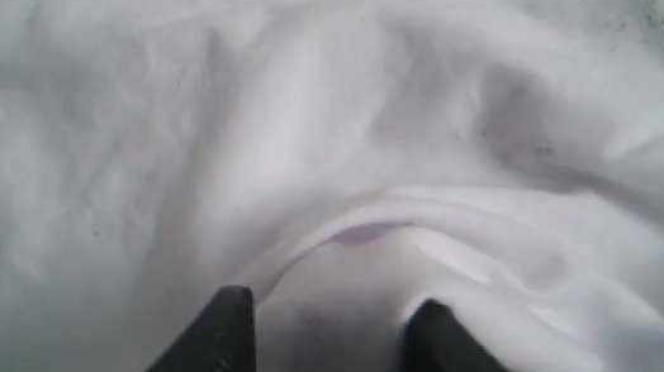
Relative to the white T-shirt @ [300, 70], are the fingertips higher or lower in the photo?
The fingertips are lower in the photo.
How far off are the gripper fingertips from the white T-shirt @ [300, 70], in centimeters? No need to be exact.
Around 11 cm, I'd say.
